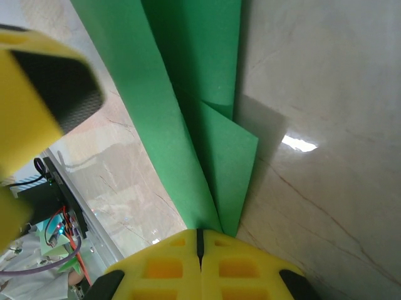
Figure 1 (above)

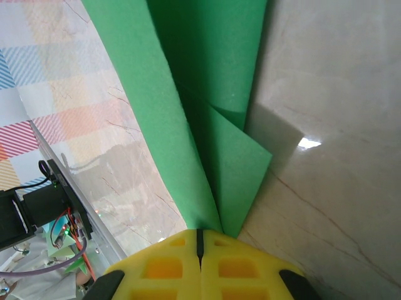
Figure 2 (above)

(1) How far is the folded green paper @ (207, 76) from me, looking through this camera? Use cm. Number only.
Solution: 5.9
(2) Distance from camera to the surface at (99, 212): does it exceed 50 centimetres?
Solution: no
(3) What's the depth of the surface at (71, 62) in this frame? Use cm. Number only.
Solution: 15.2
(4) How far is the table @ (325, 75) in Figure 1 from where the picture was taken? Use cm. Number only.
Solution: 4.2
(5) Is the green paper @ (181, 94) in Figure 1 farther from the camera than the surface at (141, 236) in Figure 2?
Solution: no
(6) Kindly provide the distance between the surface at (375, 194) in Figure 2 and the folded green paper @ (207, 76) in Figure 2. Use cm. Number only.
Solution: 4.2
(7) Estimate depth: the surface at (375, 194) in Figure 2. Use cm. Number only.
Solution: 4.2
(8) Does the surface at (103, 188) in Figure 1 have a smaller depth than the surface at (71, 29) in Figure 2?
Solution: no
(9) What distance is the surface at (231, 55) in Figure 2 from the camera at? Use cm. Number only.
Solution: 5.2
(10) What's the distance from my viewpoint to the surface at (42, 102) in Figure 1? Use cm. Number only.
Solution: 7.6
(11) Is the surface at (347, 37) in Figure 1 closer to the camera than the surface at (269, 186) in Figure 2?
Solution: yes
